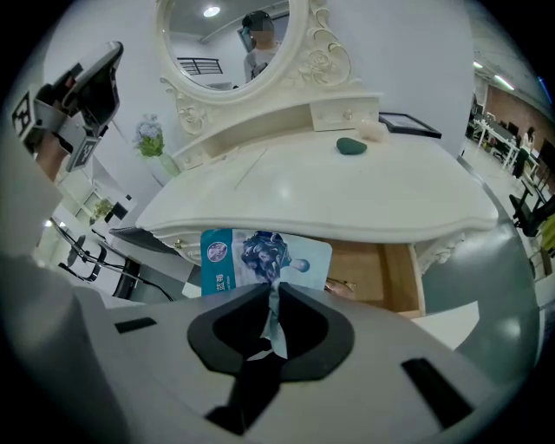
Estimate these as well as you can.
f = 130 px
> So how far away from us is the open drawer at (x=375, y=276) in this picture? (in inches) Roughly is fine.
Around 7 inches.
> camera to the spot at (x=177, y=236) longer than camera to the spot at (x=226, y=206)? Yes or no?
yes
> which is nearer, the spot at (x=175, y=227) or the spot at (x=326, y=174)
The spot at (x=326, y=174) is closer to the camera.
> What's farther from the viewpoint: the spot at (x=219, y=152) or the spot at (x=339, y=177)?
The spot at (x=219, y=152) is further.
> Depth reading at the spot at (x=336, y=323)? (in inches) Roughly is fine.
I'd say 2 inches.
